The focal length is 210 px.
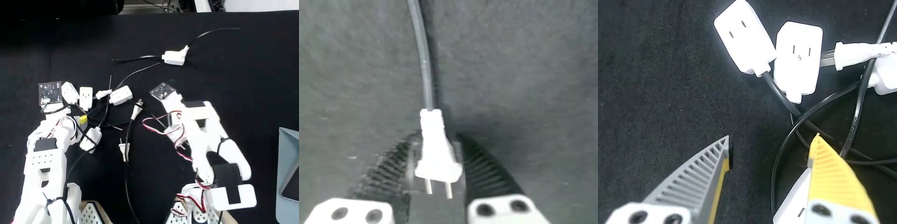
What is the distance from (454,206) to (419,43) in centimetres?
10.6

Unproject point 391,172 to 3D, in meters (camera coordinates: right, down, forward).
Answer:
(-0.024, 0.028, 0.094)

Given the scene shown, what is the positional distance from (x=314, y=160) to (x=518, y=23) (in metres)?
0.133

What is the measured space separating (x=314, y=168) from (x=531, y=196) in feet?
0.446

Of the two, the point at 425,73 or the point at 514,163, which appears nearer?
the point at 425,73

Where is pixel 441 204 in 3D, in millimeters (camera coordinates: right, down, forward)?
(-3, 63, 140)

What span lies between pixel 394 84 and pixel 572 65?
0.280ft

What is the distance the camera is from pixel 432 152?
11.0cm

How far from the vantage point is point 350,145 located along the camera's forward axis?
0.122 m

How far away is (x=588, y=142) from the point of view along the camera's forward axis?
0.389 feet

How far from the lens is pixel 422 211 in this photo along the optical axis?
0.471 ft

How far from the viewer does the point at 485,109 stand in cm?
11.0

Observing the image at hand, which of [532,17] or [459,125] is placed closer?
[532,17]

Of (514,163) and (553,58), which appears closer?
(553,58)

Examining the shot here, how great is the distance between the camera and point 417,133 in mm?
117

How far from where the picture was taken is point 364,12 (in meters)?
0.091

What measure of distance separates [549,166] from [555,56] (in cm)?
6.6

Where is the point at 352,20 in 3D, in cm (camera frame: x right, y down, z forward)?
(-4.0, -3.8, 9.2)

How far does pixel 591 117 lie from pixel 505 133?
0.148 ft

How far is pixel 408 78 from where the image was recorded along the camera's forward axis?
10.4 centimetres

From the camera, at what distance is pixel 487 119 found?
11.3cm
